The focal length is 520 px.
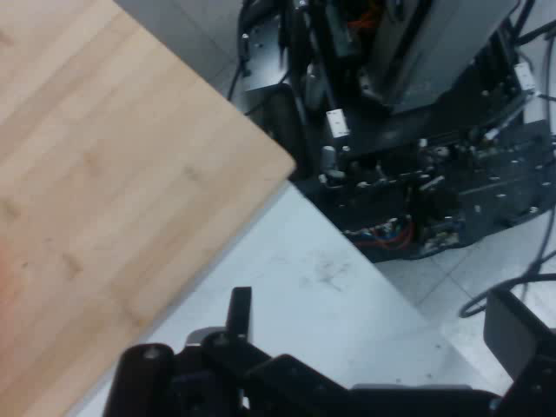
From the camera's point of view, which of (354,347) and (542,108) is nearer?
(354,347)

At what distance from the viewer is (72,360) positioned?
0.424m

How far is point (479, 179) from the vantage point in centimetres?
91.7

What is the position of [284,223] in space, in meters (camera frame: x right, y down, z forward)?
(0.005, 0.014, 0.449)

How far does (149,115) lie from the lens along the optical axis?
466mm

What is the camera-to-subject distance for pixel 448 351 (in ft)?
1.400

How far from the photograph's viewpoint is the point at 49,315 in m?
0.431

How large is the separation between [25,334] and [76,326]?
4.0 cm

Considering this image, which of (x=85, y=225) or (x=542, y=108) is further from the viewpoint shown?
(x=542, y=108)

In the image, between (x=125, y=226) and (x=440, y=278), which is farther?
(x=440, y=278)

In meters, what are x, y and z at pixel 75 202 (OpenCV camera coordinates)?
(-0.173, -0.004, 0.450)

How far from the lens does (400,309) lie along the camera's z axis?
433 millimetres

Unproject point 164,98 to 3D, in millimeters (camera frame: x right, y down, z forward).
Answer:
(-101, -98, 470)

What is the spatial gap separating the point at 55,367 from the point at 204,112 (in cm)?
24.5

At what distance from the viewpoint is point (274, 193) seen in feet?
1.490

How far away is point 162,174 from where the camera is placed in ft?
1.495

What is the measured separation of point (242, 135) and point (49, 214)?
0.581 feet

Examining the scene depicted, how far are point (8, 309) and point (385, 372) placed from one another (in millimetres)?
310

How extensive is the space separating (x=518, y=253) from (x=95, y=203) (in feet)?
3.403

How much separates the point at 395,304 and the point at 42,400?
11.50 inches

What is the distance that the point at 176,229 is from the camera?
446 millimetres
